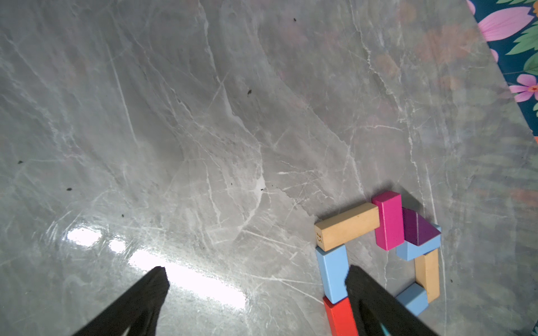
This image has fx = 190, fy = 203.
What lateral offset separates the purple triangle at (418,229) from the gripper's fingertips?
Close to 18.1 centimeters to the right.

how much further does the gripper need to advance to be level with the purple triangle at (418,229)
Around 10.1 centimeters to go.

